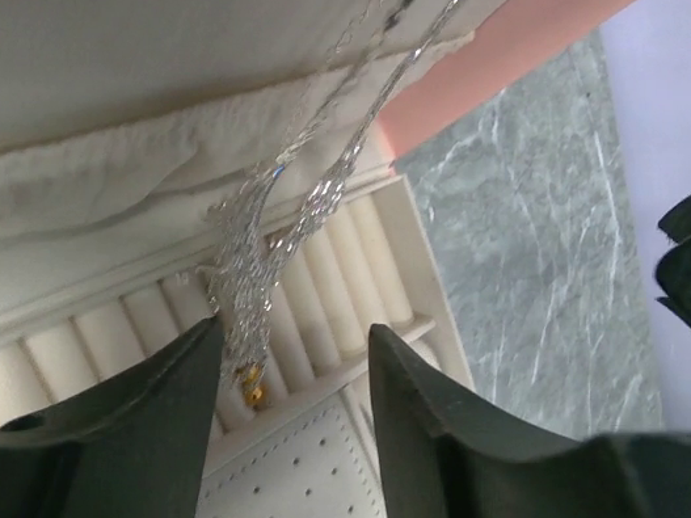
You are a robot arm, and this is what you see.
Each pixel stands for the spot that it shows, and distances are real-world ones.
The direct distance between pixel x=476, y=247 and pixel x=176, y=211 works out to 24.5cm.
Looking through the camera, pixel x=176, y=211 is about 15.0cm away.
Looking through the camera, pixel x=93, y=159 is about 9.6cm away.
The camera sees pixel x=104, y=102 at a depth of 8.4cm.
